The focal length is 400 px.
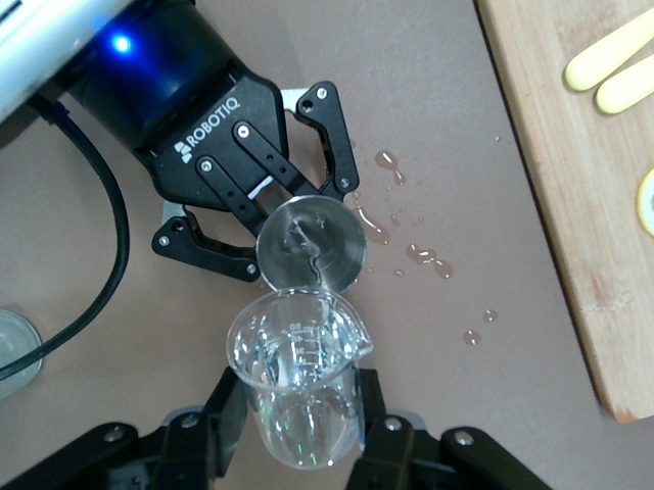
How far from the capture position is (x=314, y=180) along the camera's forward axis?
29.3cm

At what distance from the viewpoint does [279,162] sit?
162 millimetres

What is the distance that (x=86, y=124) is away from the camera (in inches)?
11.72

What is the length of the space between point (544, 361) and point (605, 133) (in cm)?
17.0

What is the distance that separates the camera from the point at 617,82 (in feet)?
0.809

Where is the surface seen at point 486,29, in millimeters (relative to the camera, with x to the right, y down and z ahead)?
(106, -147, 265)

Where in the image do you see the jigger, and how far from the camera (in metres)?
[309, 243], 0.164 metres

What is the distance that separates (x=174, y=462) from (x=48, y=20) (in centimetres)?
10.3

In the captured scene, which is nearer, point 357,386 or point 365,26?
point 357,386

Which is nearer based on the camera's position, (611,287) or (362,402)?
(362,402)

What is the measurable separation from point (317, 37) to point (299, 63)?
0.071 ft

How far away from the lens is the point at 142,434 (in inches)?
13.20

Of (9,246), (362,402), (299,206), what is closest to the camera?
(362,402)

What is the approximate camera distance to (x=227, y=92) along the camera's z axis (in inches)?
5.98

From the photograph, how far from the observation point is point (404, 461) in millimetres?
97

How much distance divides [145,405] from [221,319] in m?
0.104

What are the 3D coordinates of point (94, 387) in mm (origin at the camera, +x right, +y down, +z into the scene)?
(-199, 119, 331)

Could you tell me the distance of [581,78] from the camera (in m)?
0.249

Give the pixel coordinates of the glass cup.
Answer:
(298, 384)
